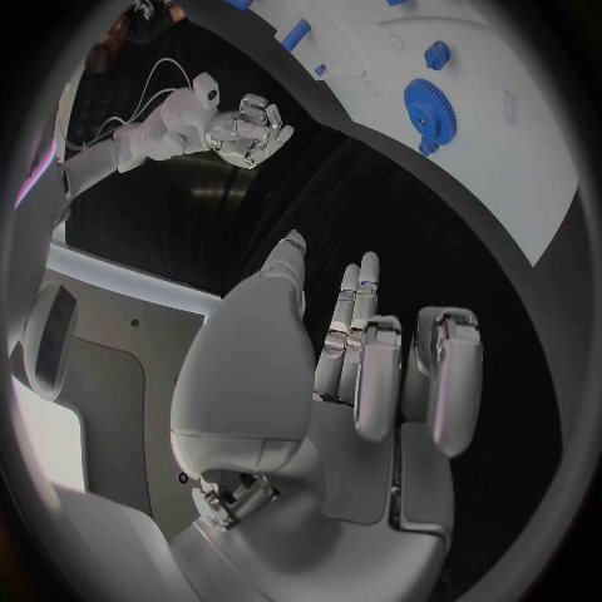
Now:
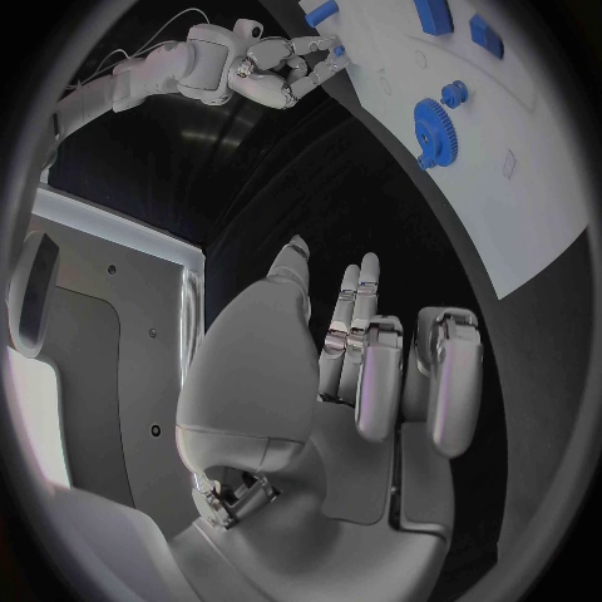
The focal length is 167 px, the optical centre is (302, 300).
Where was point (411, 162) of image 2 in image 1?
[413, 156]
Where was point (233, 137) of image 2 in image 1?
[239, 188]
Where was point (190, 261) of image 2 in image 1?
[210, 310]
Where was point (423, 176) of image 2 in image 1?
[427, 166]
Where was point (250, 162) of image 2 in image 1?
[258, 207]
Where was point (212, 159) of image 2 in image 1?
[222, 211]
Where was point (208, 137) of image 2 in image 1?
[216, 191]
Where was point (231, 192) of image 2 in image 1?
[243, 239]
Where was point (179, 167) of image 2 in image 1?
[192, 222]
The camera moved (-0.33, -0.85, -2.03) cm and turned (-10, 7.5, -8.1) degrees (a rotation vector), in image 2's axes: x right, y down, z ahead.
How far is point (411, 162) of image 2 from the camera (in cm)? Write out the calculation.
Same point in image 1: (413, 156)
Lens distortion: too large to triangulate
Depth ~ 21.8 cm
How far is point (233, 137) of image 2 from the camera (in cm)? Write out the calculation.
Same point in image 1: (239, 188)
Lens distortion: too large to triangulate
Depth ~ 93.3 cm
